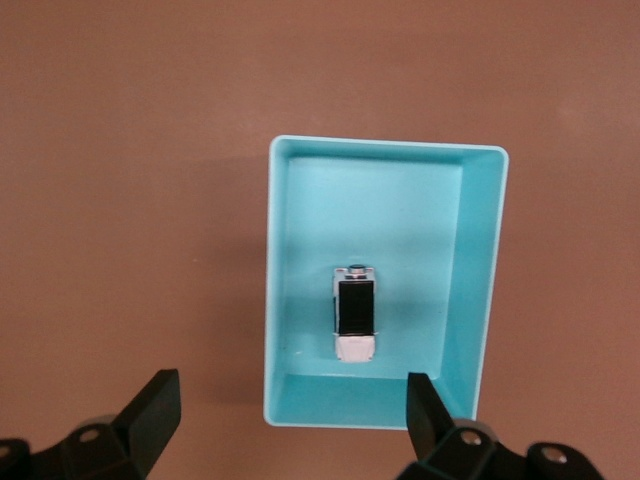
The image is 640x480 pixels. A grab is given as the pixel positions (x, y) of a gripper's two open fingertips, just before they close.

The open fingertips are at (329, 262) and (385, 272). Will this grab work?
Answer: No

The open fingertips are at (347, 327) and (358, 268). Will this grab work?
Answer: No

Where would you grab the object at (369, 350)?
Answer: [[327, 312], [379, 310]]

